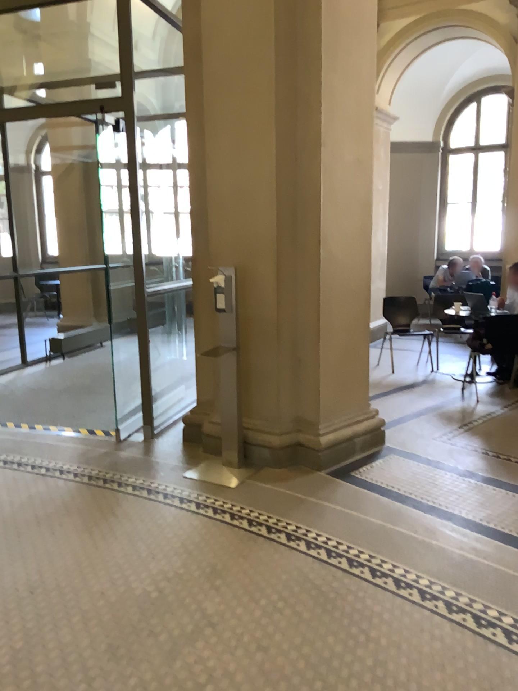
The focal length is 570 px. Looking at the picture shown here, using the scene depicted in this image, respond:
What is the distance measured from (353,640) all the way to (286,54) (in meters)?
3.16

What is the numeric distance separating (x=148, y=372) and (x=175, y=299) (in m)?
0.61

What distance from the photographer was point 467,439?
427 centimetres

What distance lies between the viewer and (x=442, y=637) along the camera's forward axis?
2209 mm

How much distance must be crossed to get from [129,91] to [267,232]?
1.44 m

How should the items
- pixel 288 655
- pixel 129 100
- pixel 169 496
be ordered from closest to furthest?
pixel 288 655 < pixel 169 496 < pixel 129 100

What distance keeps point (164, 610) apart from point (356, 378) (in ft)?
7.07

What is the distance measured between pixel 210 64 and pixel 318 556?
3019 mm

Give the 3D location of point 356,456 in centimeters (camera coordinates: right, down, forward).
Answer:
(67, 78, 399)

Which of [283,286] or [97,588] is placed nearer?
[97,588]

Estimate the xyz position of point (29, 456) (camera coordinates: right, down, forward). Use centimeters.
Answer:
(-164, 80, 409)

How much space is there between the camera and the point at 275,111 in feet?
11.6

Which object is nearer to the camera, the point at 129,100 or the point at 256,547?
the point at 256,547

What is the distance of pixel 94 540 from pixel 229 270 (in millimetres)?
1770

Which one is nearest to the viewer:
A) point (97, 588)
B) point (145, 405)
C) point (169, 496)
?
point (97, 588)

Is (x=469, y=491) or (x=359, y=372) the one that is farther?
(x=359, y=372)

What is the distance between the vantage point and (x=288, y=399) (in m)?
3.88

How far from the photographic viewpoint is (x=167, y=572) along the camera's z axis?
2660 millimetres

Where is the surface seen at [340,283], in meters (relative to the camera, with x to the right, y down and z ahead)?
(0.53, -0.40, 3.82)

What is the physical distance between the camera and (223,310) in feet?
11.9

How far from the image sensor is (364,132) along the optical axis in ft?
12.3

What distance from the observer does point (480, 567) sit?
2.66 meters

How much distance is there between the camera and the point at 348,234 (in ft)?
12.4
